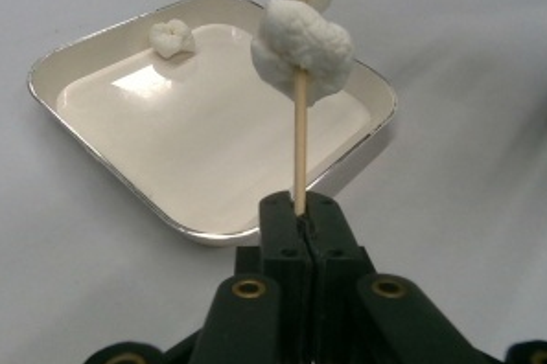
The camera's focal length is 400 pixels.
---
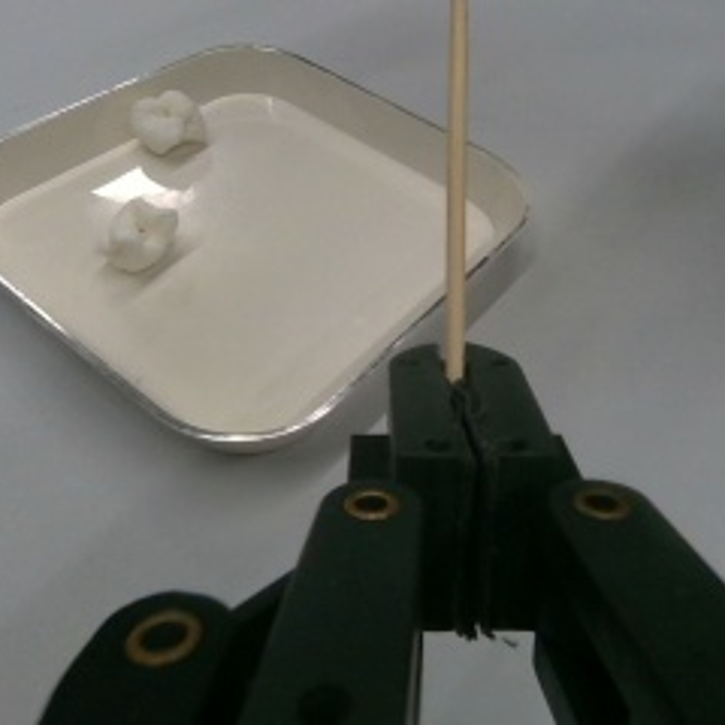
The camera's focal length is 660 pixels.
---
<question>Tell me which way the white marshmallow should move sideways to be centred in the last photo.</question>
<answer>Right</answer>
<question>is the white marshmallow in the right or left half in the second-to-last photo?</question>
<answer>Left</answer>
